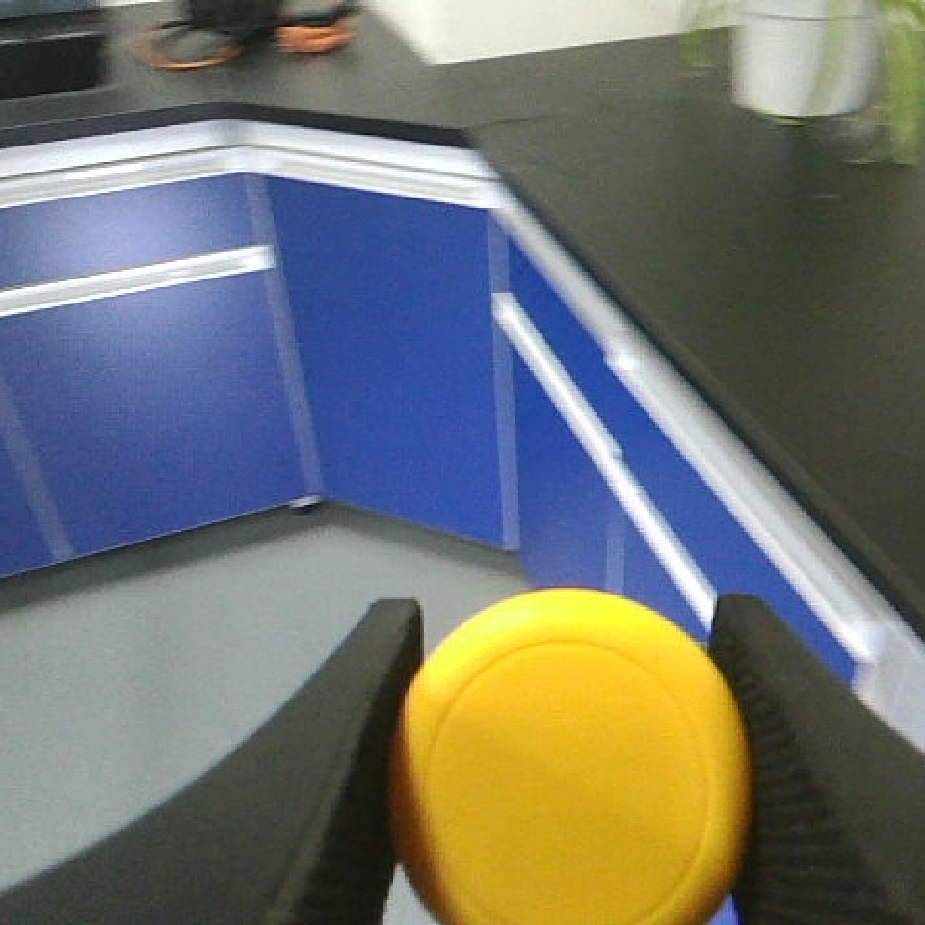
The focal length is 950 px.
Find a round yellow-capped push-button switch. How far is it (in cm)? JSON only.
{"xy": [573, 766], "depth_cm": 9.7}
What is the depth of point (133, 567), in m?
1.639
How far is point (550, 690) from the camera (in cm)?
9.8
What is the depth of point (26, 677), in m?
1.446
